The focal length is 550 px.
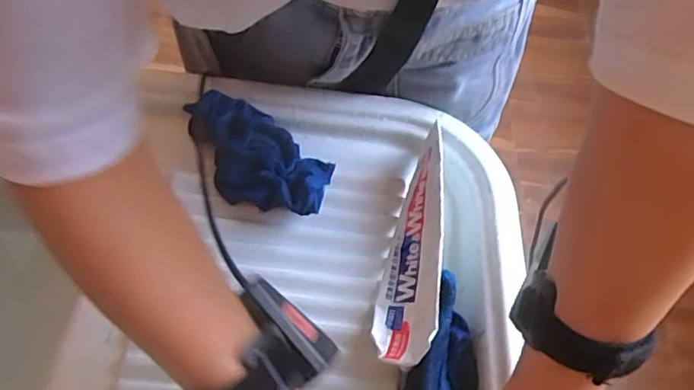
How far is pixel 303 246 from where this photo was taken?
0.448 metres

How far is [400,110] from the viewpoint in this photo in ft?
1.632

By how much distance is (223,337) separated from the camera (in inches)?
10.46

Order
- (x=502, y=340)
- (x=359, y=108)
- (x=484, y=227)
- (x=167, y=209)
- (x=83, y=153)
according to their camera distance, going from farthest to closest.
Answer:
(x=359, y=108) > (x=484, y=227) > (x=502, y=340) > (x=167, y=209) > (x=83, y=153)

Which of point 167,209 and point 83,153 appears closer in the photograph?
point 83,153

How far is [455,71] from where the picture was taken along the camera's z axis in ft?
1.548

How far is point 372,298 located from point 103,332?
0.203 meters

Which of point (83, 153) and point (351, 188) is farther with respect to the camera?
point (351, 188)

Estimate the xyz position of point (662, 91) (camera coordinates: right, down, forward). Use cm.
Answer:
(11.0, -3.6, 19.1)

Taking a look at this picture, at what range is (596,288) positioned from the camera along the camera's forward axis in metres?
0.237

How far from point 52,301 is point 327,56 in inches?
37.61

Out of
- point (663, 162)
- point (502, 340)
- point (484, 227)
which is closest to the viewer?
point (663, 162)

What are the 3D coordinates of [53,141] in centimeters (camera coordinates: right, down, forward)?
(-12.0, -2.2, 22.4)

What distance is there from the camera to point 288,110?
1.615ft

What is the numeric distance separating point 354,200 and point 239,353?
22.5 centimetres

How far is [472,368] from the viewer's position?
392mm

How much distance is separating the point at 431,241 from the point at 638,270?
20.0 centimetres

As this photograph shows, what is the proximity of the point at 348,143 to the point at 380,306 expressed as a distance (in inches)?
6.05

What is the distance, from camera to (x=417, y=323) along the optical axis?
1.293 ft

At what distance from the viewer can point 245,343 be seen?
0.269 metres

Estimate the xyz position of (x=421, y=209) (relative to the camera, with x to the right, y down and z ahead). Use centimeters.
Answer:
(5.9, 1.2, 43.6)

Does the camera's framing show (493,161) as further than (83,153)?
Yes
